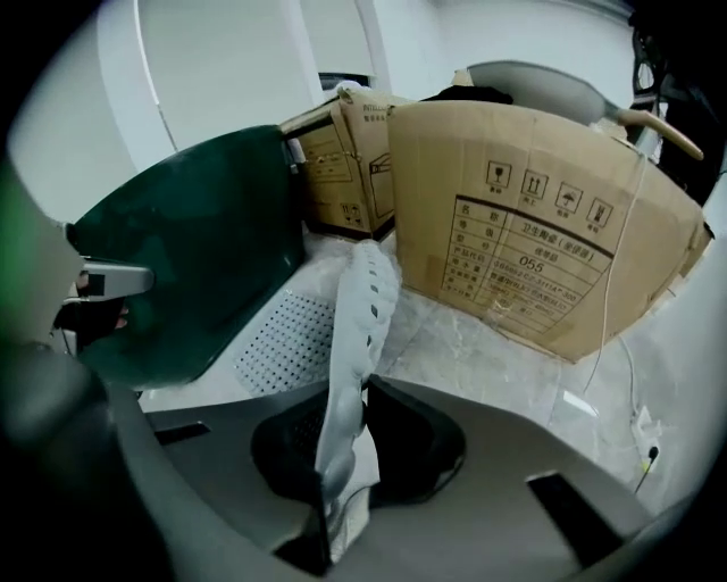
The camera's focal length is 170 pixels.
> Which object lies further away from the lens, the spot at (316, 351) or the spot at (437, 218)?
The spot at (316, 351)
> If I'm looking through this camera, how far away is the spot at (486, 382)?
12.4 in
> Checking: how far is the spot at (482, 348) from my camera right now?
14.4 in
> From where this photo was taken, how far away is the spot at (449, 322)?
16.8 in
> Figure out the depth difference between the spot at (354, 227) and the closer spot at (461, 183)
18.0 in
